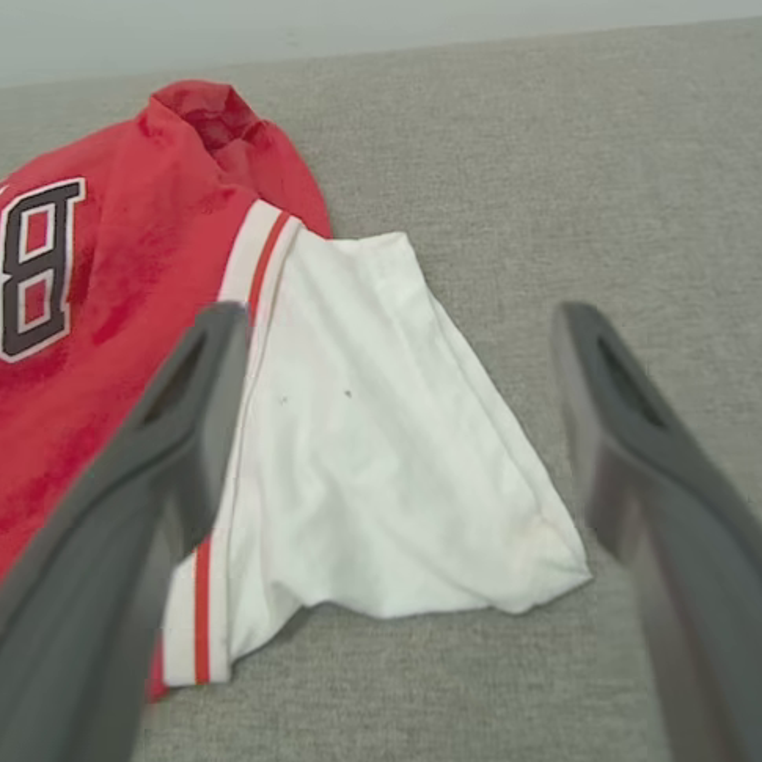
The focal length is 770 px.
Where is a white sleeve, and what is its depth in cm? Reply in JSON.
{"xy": [391, 519], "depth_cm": 21.5}
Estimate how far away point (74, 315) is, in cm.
25.9
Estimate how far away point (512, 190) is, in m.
0.324
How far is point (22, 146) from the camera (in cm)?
40.7
